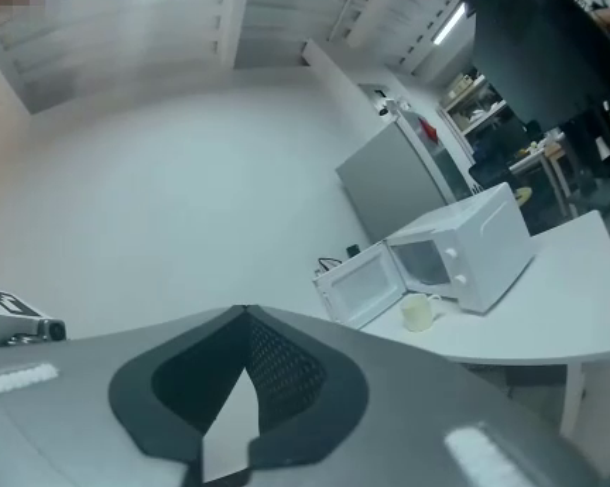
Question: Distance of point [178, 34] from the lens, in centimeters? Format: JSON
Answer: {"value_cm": 97.2}

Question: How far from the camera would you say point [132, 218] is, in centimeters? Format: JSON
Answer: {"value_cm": 92.4}

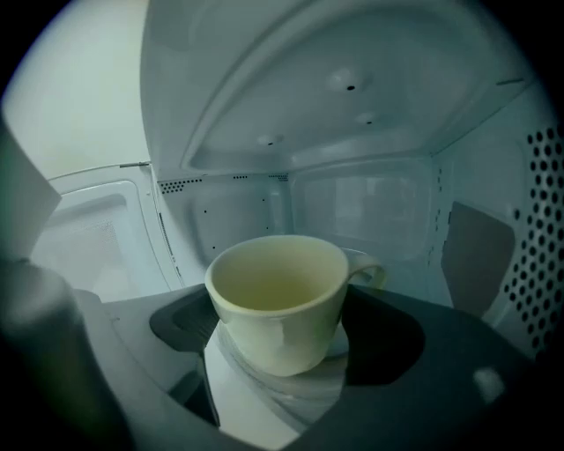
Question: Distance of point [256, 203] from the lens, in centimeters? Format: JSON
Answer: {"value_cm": 28.2}

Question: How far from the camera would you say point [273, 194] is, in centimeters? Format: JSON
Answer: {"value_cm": 31.9}

